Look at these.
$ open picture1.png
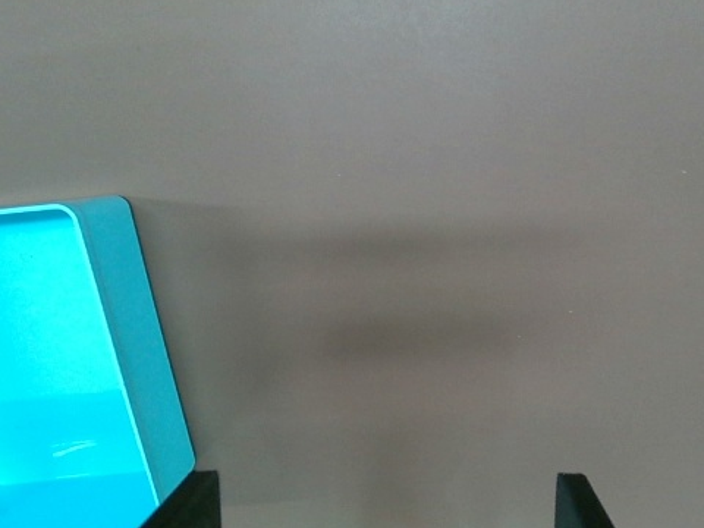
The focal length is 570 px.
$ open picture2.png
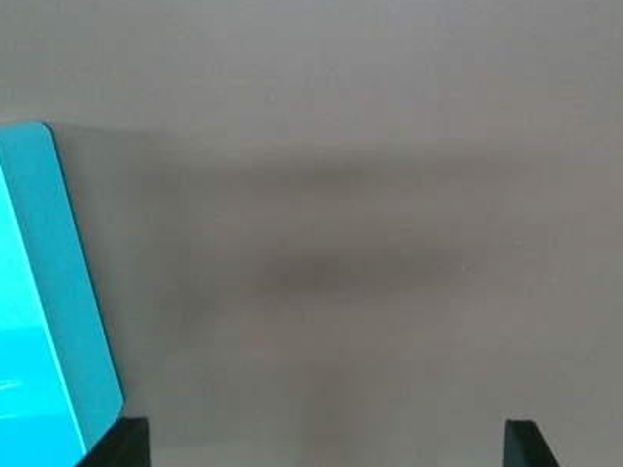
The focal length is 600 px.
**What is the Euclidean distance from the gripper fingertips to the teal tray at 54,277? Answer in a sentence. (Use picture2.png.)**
The teal tray at 54,277 is 42.7 centimetres away.

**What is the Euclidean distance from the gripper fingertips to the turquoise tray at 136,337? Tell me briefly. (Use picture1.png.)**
Roughly 43.7 centimetres.

